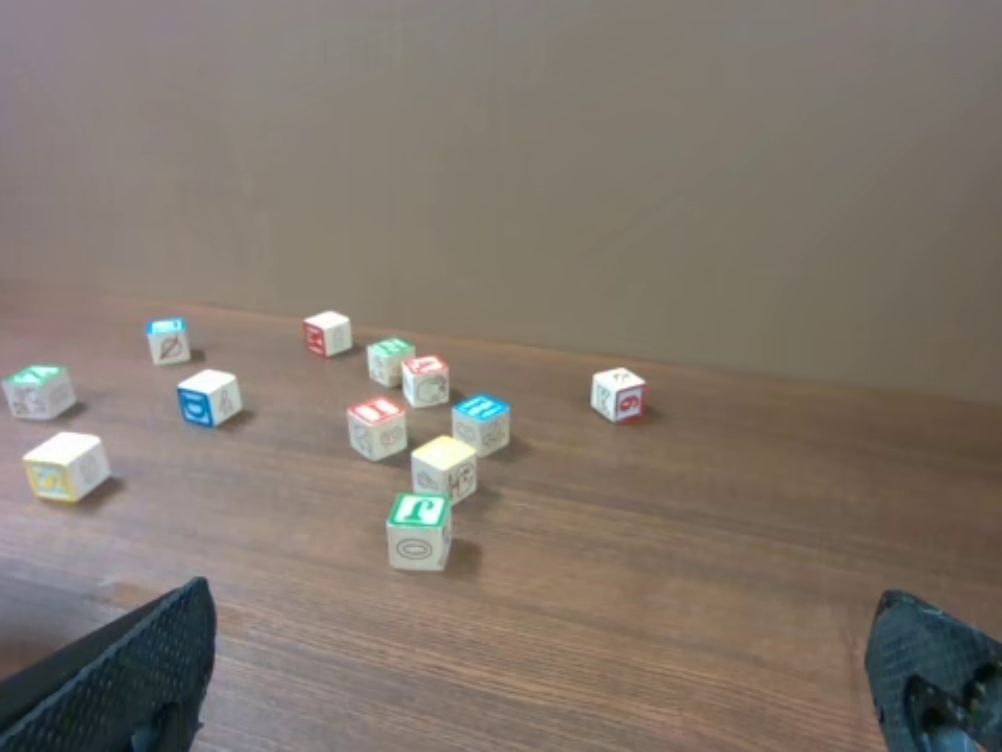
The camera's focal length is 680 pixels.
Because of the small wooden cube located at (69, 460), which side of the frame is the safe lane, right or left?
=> Right.
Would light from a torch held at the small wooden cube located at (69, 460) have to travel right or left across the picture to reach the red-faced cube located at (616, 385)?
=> Right.
